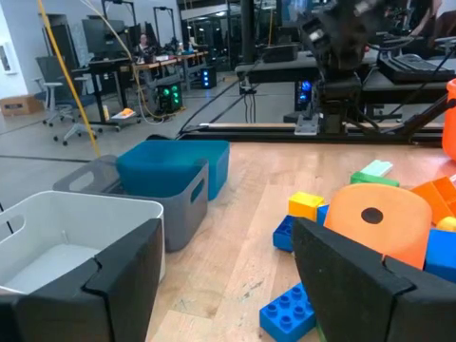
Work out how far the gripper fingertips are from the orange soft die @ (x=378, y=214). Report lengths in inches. approximately 8.5 in
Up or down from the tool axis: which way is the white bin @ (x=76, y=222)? down
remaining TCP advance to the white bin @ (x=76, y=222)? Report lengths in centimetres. approximately 26.1 cm
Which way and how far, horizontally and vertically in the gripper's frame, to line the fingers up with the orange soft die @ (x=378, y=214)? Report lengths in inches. 5.8 in to the right, 2.7 in down
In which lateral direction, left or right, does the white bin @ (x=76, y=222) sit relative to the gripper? left
